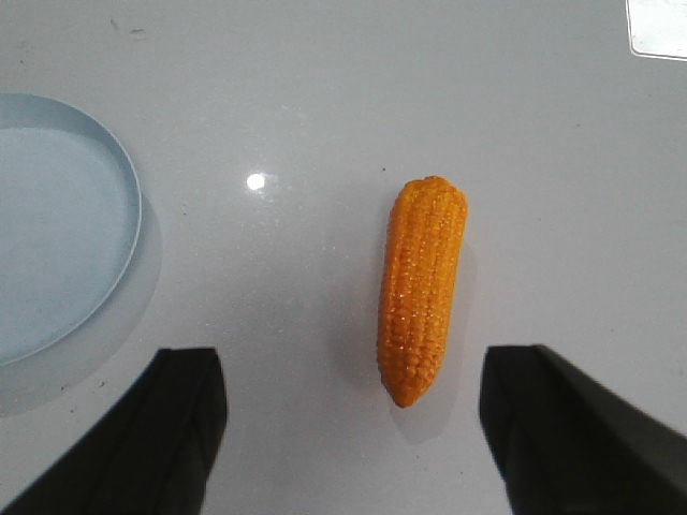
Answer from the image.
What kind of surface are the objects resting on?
The objects are resting on a smooth, slightly reflective grey surface.
Which is farther from the spot the photo was taken from, the spot at (x=501, y=167) or the corn located at (x=420, y=287)?
The spot at (x=501, y=167) is further away.
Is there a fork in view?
No, there is no fork in view.
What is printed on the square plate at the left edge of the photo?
The plate at the left edge is round rather than square, and no print is visible on it.
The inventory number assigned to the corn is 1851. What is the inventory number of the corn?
The inventory number of the corn is 1851.
